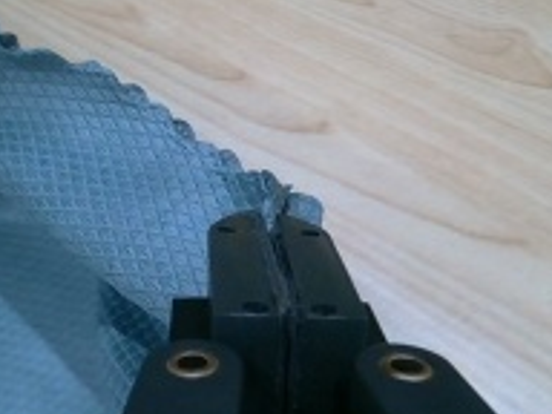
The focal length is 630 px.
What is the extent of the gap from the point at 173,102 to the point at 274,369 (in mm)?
139

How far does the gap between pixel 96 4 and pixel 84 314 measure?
12.7 centimetres

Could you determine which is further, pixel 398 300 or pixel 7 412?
pixel 398 300

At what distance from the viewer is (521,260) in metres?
0.174

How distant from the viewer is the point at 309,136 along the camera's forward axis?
7.67 inches

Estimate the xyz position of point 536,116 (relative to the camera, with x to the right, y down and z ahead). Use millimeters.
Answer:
(80, -28, 204)

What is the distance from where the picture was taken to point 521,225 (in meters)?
0.181

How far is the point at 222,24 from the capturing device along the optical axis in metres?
0.222

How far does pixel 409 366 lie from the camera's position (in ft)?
0.238

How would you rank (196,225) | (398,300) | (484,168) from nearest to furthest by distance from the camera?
(196,225)
(398,300)
(484,168)

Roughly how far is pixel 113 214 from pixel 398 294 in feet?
0.276

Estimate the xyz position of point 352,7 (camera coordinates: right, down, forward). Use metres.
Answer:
(0.026, -0.070, 0.230)

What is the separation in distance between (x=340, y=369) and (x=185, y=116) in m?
0.135

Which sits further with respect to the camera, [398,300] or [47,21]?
[47,21]

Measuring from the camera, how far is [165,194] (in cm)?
11.0

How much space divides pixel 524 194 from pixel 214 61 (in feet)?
0.344

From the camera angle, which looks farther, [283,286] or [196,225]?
[196,225]

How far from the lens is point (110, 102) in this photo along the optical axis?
12.4 cm

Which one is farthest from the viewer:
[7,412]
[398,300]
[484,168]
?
[484,168]

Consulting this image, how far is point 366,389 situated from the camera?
0.068 metres

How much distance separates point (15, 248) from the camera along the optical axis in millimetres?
161

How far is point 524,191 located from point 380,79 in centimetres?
5.7

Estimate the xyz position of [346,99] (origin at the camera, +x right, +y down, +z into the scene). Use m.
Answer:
(0.022, -0.034, 0.205)
